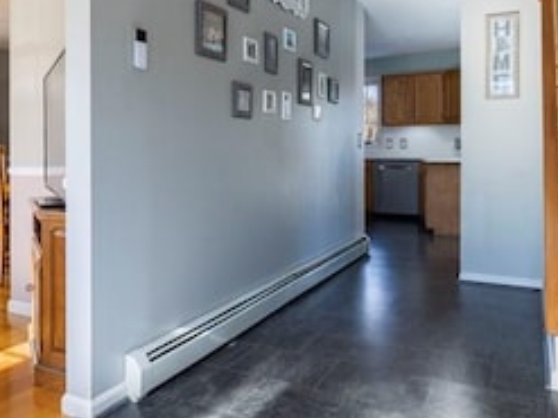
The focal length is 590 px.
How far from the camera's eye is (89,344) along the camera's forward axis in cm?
223

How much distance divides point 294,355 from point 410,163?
6.35 metres

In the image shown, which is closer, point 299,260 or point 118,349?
point 118,349

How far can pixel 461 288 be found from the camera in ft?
16.4

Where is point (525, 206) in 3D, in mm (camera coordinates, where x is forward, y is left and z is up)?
(5133, -1748, 50)

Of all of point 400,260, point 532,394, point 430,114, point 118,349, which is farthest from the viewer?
point 430,114

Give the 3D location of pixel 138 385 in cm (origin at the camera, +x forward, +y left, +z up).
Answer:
(247, 61, -74)

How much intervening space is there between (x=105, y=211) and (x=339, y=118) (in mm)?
3652

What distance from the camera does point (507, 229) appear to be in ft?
17.0

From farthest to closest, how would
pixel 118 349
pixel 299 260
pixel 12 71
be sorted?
pixel 299 260 > pixel 12 71 > pixel 118 349

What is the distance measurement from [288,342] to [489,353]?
1.00m

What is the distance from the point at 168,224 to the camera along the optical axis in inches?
108

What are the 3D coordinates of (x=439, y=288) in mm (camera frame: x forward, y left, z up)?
(4954, -1100, -566)

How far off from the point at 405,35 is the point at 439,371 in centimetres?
567

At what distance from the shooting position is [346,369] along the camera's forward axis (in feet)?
10.1

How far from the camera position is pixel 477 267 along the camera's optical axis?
17.3 feet

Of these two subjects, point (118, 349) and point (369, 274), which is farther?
point (369, 274)

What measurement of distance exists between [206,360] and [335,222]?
2.68m

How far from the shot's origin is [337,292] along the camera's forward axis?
4618 millimetres

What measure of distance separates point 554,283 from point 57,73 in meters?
2.77

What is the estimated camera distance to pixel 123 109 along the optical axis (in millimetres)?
2334

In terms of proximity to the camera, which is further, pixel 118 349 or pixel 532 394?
pixel 532 394

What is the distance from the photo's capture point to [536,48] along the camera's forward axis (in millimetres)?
4960
